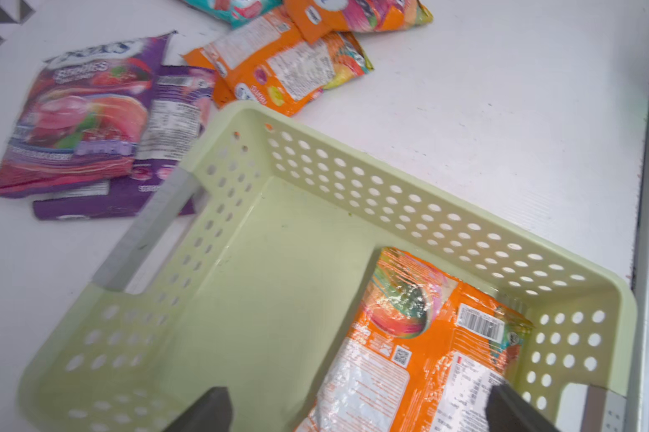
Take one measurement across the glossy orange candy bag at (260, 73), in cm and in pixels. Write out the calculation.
Actual size ~ 15.1 cm
Edges: (213, 97), (340, 33)
Size in pixels = sqrt((340 - 213)**2 + (97 - 33)**2) = 142 px
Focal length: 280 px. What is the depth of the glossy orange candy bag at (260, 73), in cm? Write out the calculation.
Distance = focal length * actual size / size in pixels = 280 * 15.1 / 142 = 29.8 cm
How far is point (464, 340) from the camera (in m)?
0.23
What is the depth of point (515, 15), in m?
0.38
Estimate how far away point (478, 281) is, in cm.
25.5
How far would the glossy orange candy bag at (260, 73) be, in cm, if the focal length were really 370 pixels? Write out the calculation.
Distance = focal length * actual size / size in pixels = 370 * 15.1 / 142 = 39.3 cm
